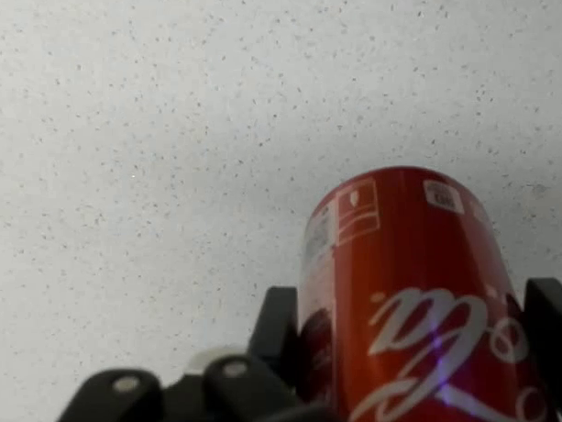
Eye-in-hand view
The spot at <112, 83> has a depth from the camera of 48 cm.
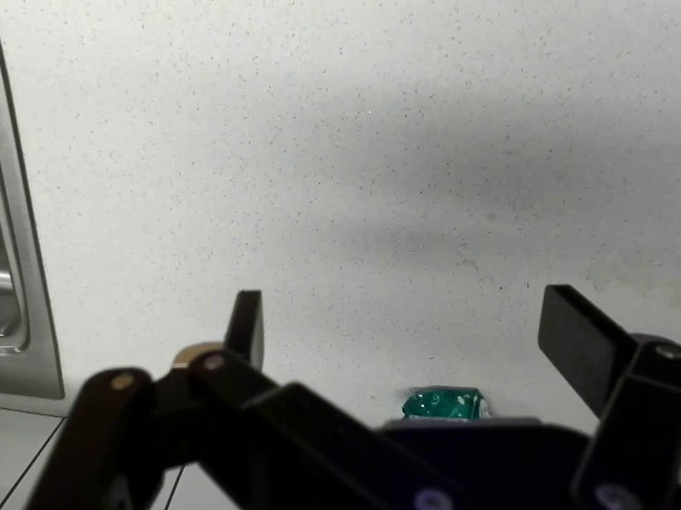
The spot at <31, 115> has a depth from the camera of 55 cm.
